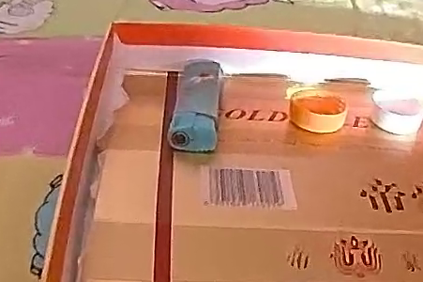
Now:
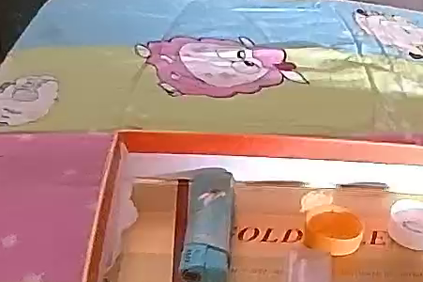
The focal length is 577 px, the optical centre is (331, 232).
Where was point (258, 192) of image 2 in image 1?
[245, 82]
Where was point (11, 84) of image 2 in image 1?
[7, 3]
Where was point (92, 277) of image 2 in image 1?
[82, 140]
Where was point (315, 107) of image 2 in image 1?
[299, 20]
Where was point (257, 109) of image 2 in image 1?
[244, 21]
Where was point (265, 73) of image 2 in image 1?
out of view
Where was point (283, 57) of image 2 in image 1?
out of view
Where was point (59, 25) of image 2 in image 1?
out of view
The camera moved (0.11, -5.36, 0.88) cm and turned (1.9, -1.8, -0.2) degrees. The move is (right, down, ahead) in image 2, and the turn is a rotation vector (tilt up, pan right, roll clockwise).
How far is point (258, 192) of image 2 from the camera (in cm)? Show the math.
In image 1: (245, 82)
Lens distortion: too large to triangulate
Depth ≈ 31.7 cm
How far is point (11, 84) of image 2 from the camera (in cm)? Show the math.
In image 1: (7, 3)
Lens distortion: too large to triangulate
Depth ≈ 36.5 cm
